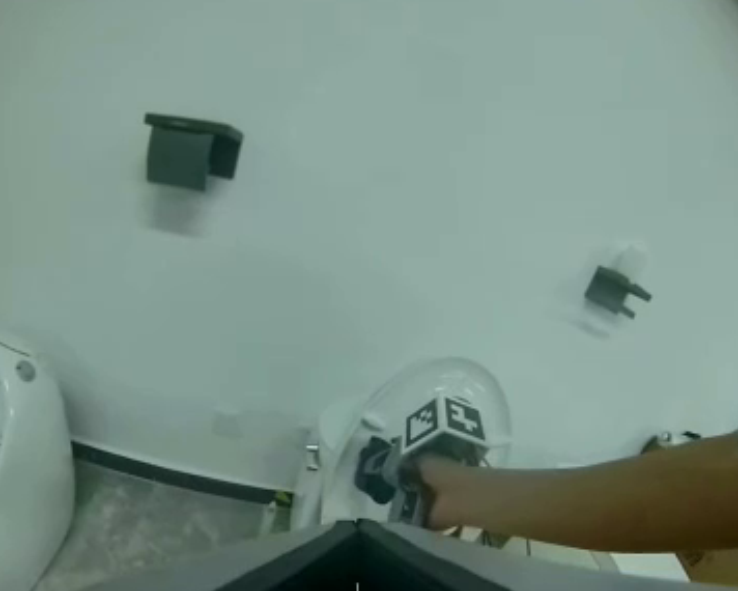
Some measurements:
I'd like the distance from the camera to point (550,198).
A) 75.1 cm
B) 157.5 cm
C) 35.8 cm

A

So how far away from us is point (282,403) in this picture?
A) 81.7 cm
B) 26.1 cm
C) 14.8 cm
D) 46.2 cm

A

Is point (264,502) more remote from the camera than point (253,231)?
A) Yes
B) No

A

Please tell me the depth of point (287,438) as seen from the camera.
A) 119.7 cm
B) 85.4 cm

B

depth from camera for point (583,334)
A) 60.9 cm
B) 87.5 cm

B

Taking 30 cm as the threshold, is point (519,260) beyond it from the camera?
A) Yes
B) No

A

